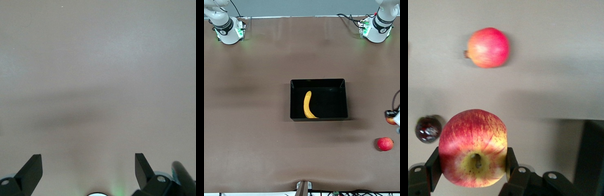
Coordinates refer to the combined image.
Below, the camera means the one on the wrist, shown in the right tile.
(1) Jaw opening for the round red fruit @ x=487, y=48? Tell me briefly.
Solution: To fit around the round red fruit @ x=487, y=48, the fingers should spread 3.2 inches.
(2) What's the z-distance of the worktop @ x=556, y=61 from the camera? Tell me briefly.
Solution: The depth of the worktop @ x=556, y=61 is 13.0 inches.
